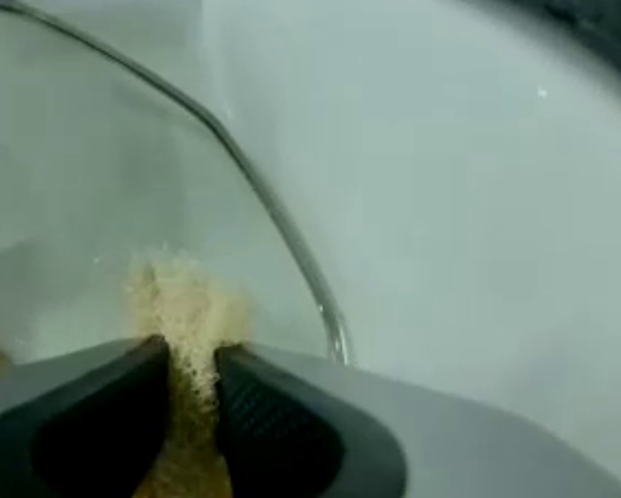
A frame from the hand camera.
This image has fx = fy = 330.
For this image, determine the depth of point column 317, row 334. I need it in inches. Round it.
6
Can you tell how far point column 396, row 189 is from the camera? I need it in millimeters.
118
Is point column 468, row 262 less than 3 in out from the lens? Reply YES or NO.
NO
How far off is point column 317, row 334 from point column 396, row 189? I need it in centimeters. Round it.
8
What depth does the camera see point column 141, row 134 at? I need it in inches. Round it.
6
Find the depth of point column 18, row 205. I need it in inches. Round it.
4
